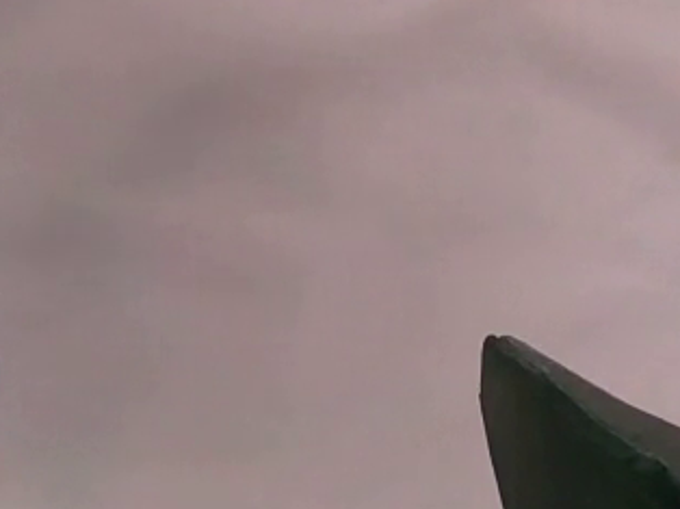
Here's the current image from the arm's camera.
- Camera distance of pixel <416, 176>? Roughly is fine.
- 9in.
- I'd like to know the distance between pixel <226, 81> and pixel <492, 358>. Roughly is fine.
- 4in.
- Tell me which of pixel <55, 410> and pixel <343, 492> sits nearer to the lens.
- Pixel <55, 410>.
- What distance is pixel <492, 358> from the camera at? Roughly is fine.
- 6in.
- From where this photo was taken, how far away is pixel <499, 325>? Roughly is fine.
- 10in.
- What's the distance to pixel <226, 81> from the camera position? Roughly is fine.
- 8in.
